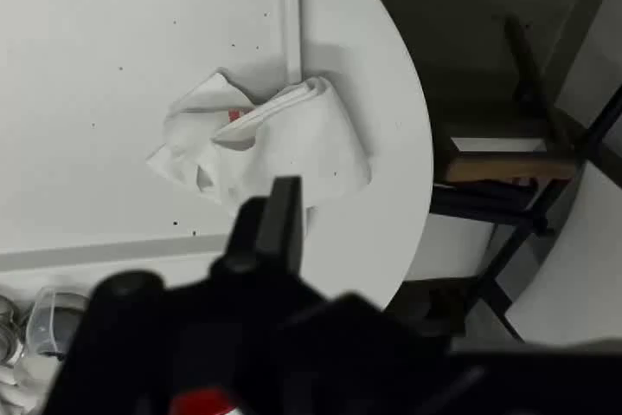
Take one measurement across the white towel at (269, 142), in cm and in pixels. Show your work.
True span: about 19.3 cm
Endpoints: (164, 138), (361, 146)
Apparent span = sqrt((361 - 164)^2 + (146 - 138)^2) = 197 px
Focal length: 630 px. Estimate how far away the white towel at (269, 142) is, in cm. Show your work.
Distance = focal length * true span / apparent span = 630 * 19.3 / 197 = 61.7 cm
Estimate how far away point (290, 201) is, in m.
0.14
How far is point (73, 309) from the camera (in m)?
0.72
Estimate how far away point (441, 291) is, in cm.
142.3
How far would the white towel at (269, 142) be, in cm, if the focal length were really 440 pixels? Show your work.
Distance = focal length * true span / apparent span = 440 * 19.3 / 197 = 43.1 cm
